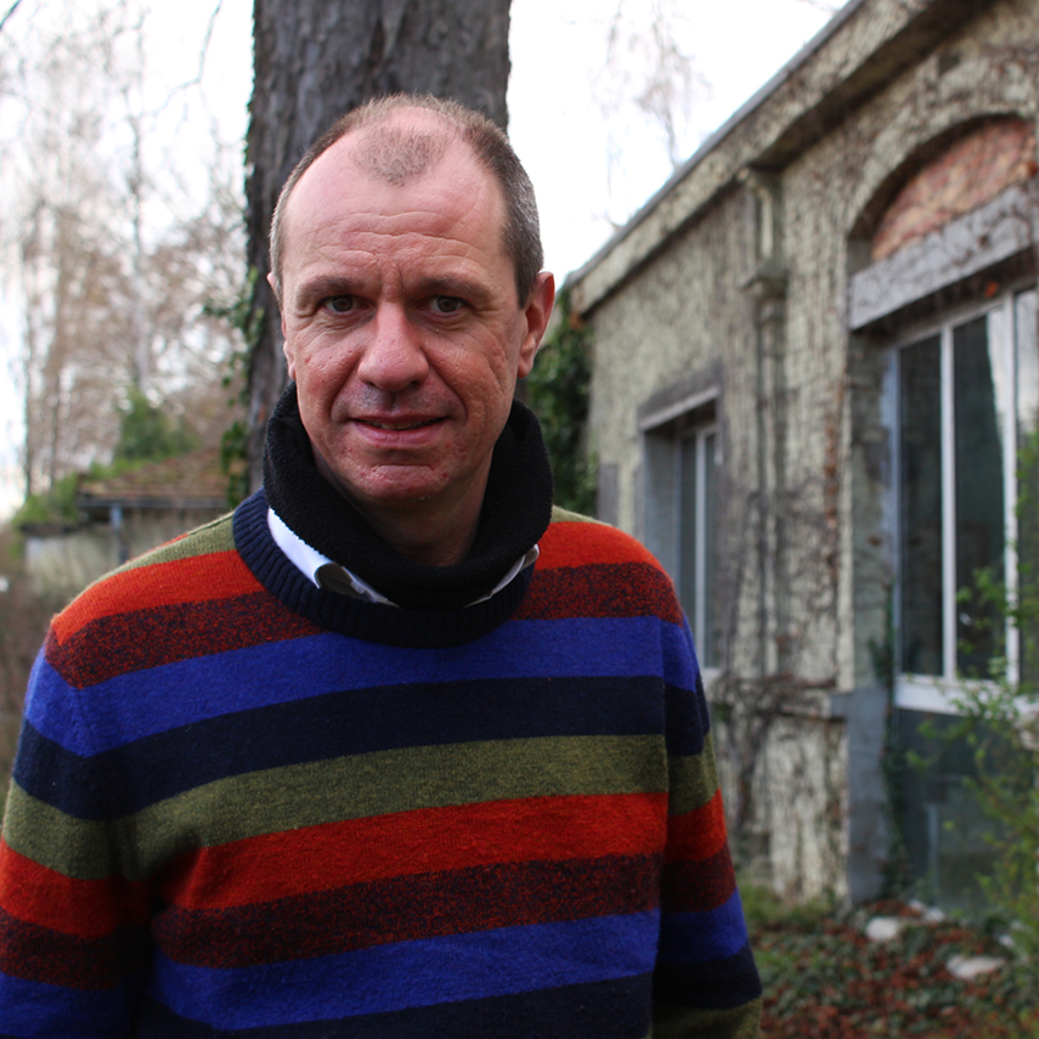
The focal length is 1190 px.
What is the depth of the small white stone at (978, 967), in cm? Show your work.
Edges: (944, 964), (1005, 964)
Real size ≈ 25.8 cm
Apparent size = 1005 - 944 = 61 px
Distance = focal length * real size / apparent size = 1190 * 25.8 / 61 = 503.3 cm
